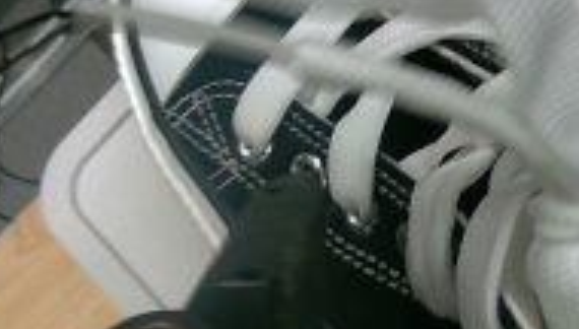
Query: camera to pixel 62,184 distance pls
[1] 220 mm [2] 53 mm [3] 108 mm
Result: [1] 220 mm
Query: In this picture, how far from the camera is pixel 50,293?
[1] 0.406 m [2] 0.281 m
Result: [1] 0.406 m
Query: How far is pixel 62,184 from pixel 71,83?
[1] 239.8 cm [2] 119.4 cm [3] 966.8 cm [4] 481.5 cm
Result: [2] 119.4 cm
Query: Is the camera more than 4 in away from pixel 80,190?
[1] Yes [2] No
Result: [1] Yes
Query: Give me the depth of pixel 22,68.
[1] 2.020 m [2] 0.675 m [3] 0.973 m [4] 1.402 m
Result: [4] 1.402 m
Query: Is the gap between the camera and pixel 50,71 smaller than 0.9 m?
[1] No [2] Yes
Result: [1] No
